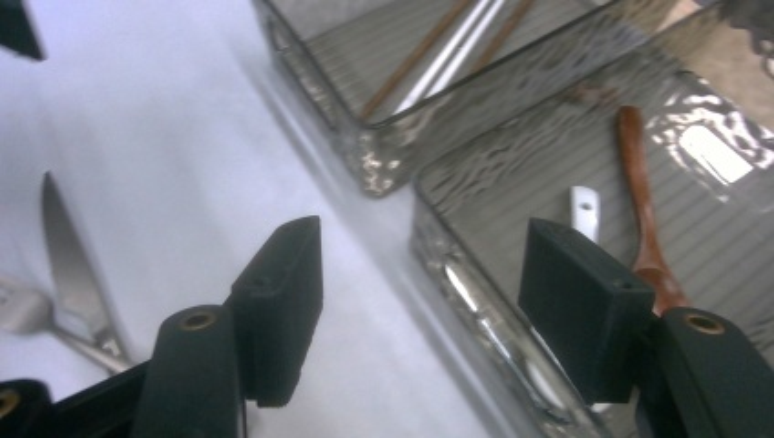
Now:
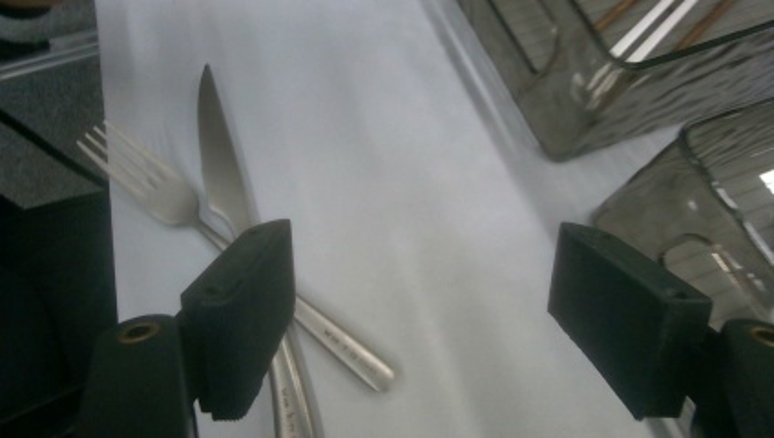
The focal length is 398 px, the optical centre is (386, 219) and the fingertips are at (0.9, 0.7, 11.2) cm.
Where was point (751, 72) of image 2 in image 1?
[506, 98]
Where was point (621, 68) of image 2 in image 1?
[369, 128]
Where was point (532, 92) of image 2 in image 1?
[338, 145]
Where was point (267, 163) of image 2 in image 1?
[117, 253]
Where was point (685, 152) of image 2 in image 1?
[423, 201]
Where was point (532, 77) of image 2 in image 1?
[333, 134]
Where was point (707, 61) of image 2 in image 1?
[448, 105]
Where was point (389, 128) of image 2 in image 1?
[228, 197]
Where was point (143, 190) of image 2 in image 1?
out of view
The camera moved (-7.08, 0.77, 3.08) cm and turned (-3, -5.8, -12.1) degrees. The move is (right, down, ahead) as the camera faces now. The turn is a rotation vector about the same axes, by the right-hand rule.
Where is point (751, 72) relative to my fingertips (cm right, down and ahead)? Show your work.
Match in image 1: (506, 98)
Lens distortion: small
Without the rotation = (506, 98) rotated by (3, 5.8, 12.1) degrees = (580, 104)
Shift in x = 580 - 751 = -171 px
Pixels from centre = 580 - 386 = 194 px
Depth = (focal length * move right - pixels from centre * move ahead) / shift = (398 * (-7.08) - 194 * 3.08) / (-171) = (-2817.84 - 597.52) / (-171) = -3415.36 / (-171) = 20.0 cm
Right of the camera ≈ 18.5 cm
Down from the camera ≈ -7.5 cm
Offset = (right, down, depth) - fingertips = (18.5, -7.5, 20.0) - (0.9, 0.7, 11.2) = (17.6, -8.2, 8.8) cm
Between the fingers? no
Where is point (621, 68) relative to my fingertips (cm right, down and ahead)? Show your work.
Match in image 1: (369, 128)
Lens distortion: small
Without the rotation = (369, 128) rotated by (3, 5.8, 12.1) degrees = (431, 108)
Shift in x = 431 - 621 = -190 px
Pixels from centre = 431 - 386 = 45 px
Depth = (focal length * move right - pixels from centre * move ahead) / shift = (398 * (-7.08) - 45 * 3.08) / (-190) = (-2817.84 - 138.6) / (-190) = -2956.44 / (-190) = 15.6 cm
Right of the camera = (x - centre x) * depth / focal length = (621 - 386) * 15.6 / 398 = 9.2 cm
Down from the camera = (y - centre y) * depth / focal length = (68 - 219) * 15.6 / 398 = -5.9 cm
Offset = (right, down, depth) - fingertips = (9.2, -5.9, 15.6) - (0.9, 0.7, 11.2) = (8.3, -6.6, 4.4) cm
Between the fingers? no
